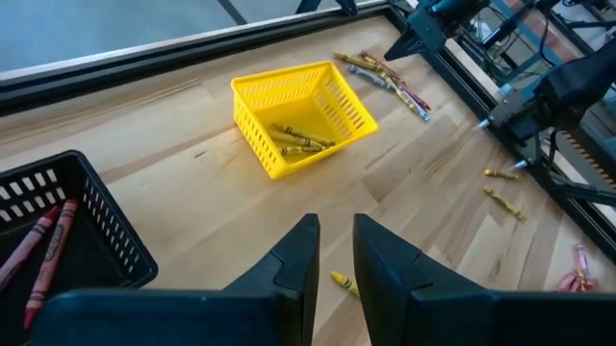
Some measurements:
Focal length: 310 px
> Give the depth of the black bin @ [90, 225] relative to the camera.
25.1 cm
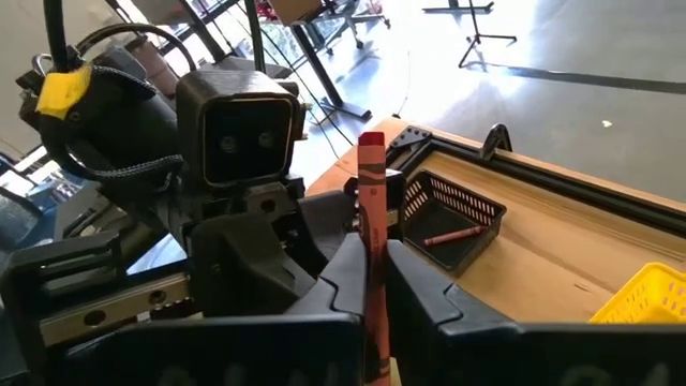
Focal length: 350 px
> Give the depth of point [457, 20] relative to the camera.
286.0 cm
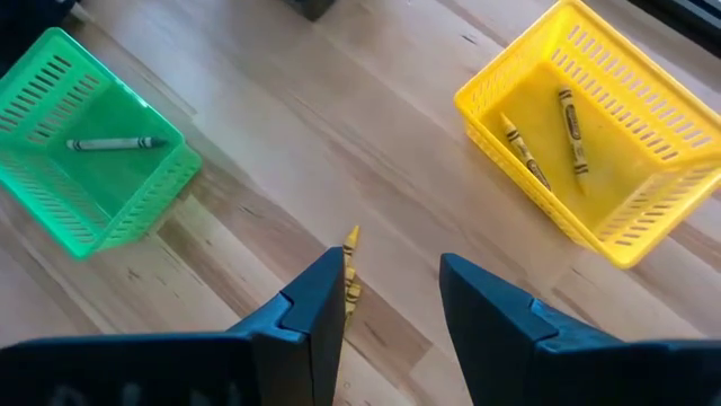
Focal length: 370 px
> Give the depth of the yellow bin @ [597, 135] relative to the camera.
28.4 cm
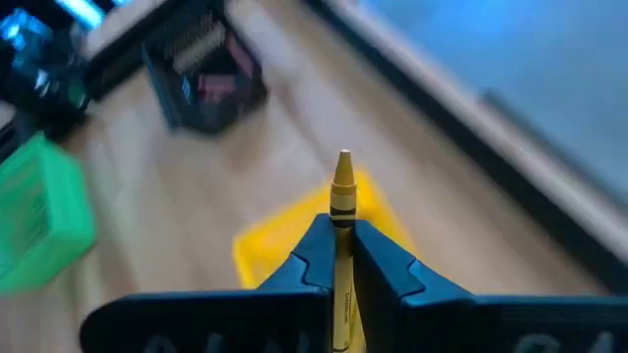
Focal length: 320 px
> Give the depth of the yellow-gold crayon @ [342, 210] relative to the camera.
9.3 cm
